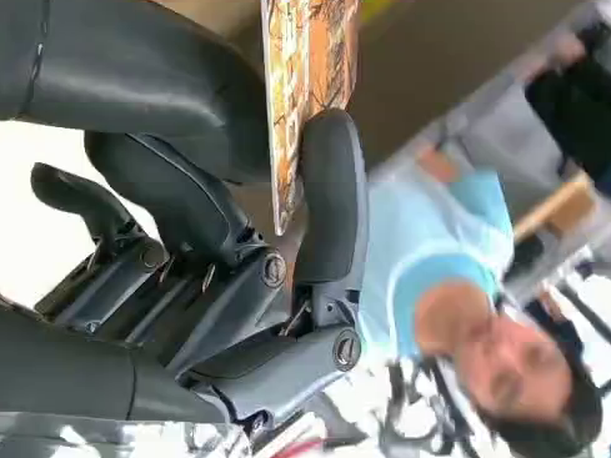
From the camera's viewpoint, is the spot at <566, 8> closer in than the spot at <544, 230>?

yep

